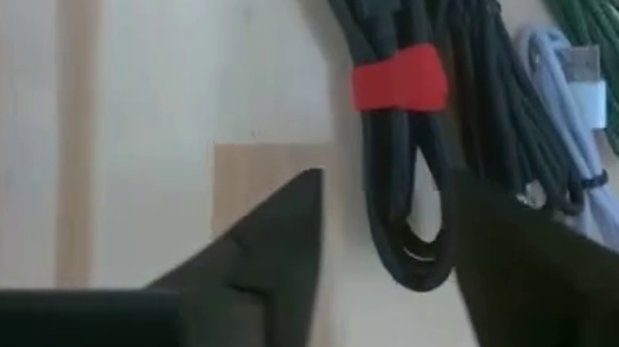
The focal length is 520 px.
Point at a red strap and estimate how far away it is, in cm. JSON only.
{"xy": [403, 81], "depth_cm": 14.9}
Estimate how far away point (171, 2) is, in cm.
15.3
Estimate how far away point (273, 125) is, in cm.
16.3
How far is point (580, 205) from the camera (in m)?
0.176
